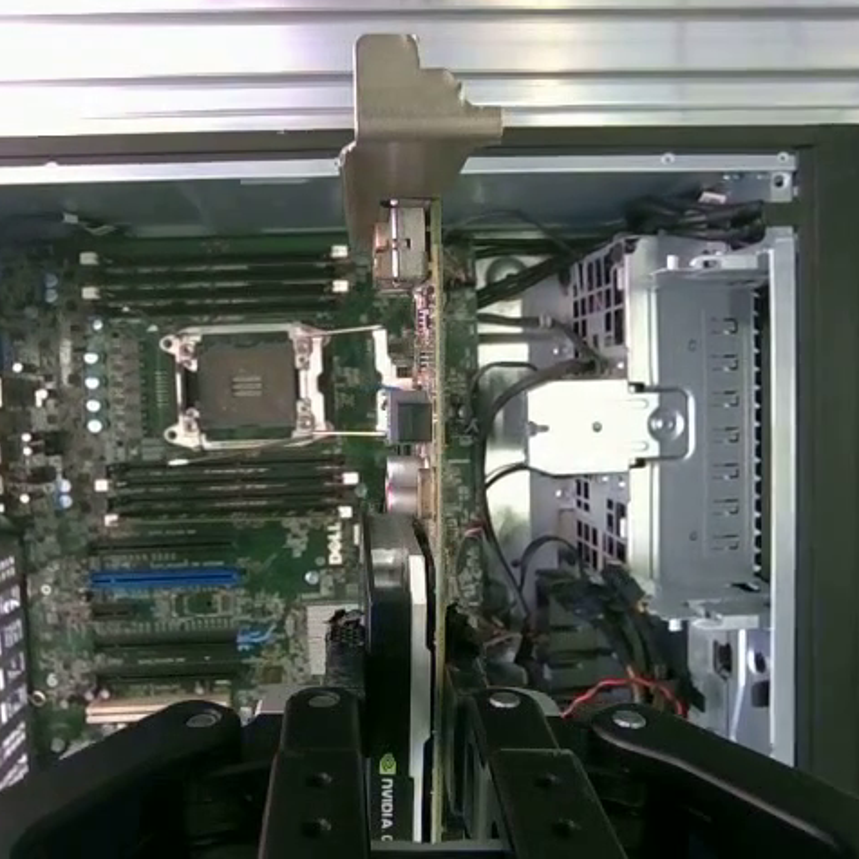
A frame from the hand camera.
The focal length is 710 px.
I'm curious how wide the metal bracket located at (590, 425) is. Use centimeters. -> Around 4.7cm.
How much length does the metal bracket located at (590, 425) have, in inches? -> Around 3.3in.
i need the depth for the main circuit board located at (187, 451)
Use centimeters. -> Around 43.8cm.
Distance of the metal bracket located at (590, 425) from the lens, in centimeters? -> Around 36.7cm.
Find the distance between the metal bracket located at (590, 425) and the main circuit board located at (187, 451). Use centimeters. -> Around 23.7cm.
